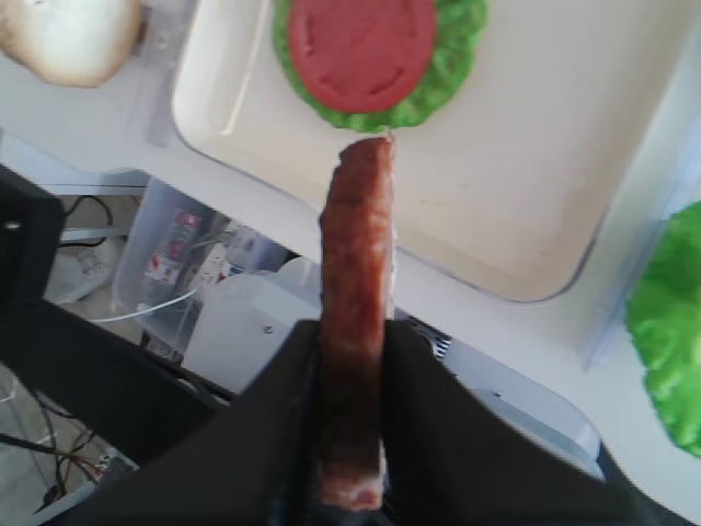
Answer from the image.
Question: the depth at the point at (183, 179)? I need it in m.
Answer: 0.365

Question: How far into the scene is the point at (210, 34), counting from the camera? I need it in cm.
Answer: 33.2

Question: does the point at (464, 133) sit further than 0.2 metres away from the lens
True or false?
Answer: true

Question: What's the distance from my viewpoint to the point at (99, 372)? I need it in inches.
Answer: 16.6

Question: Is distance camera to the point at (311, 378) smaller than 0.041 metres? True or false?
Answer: false

